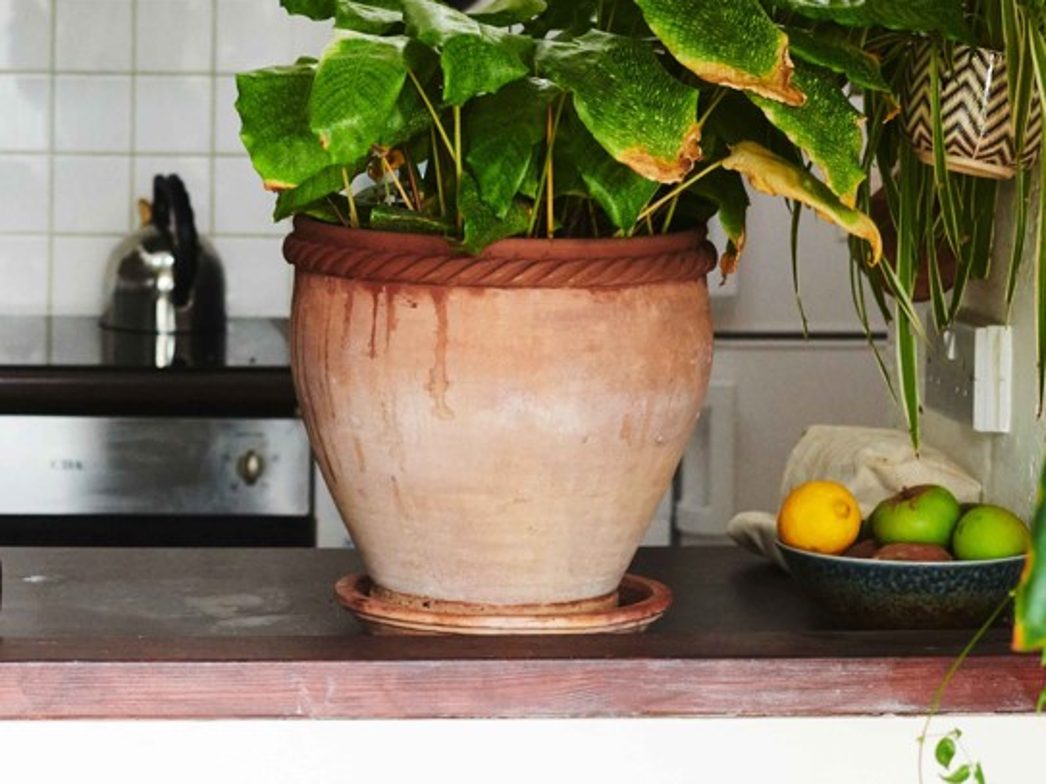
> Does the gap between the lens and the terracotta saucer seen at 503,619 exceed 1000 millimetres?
yes
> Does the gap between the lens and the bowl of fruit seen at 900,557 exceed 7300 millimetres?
no
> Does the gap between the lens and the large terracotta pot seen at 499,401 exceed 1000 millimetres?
yes
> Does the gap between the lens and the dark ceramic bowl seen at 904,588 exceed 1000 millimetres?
yes
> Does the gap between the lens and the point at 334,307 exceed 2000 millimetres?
yes
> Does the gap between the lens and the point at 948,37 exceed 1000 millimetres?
yes
